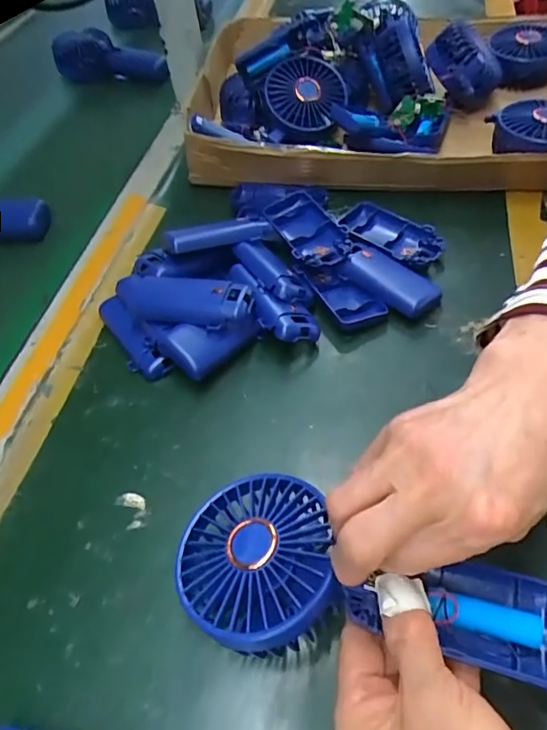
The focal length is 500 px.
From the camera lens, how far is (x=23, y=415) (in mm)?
365

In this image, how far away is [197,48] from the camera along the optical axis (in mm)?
636

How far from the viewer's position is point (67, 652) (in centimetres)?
27.5

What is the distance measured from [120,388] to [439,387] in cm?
23.7

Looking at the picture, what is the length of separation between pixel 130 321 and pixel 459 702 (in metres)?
0.322

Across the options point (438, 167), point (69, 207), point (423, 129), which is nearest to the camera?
point (438, 167)

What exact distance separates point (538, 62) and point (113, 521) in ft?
2.207

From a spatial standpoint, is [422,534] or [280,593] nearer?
[422,534]

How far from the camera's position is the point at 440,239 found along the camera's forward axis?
0.438 meters

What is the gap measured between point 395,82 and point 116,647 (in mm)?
601

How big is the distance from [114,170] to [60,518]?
2.092 feet

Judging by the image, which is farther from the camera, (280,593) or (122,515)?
(122,515)

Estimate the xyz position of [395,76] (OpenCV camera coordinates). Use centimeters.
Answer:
(13.8, -32.5, 56.2)

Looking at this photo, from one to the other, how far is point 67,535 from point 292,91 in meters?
0.491

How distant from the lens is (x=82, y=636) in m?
0.280

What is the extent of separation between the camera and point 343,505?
0.707 ft

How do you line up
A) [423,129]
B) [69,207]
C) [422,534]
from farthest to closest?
1. [69,207]
2. [423,129]
3. [422,534]

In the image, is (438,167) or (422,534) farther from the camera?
(438,167)

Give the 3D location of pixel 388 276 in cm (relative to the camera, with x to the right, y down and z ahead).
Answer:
(9.5, -7.3, 41.1)

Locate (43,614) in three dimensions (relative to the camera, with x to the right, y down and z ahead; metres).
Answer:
(-0.133, 0.144, 0.287)

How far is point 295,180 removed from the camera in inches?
20.28

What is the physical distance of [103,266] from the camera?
0.478 metres

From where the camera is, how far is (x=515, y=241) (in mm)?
450
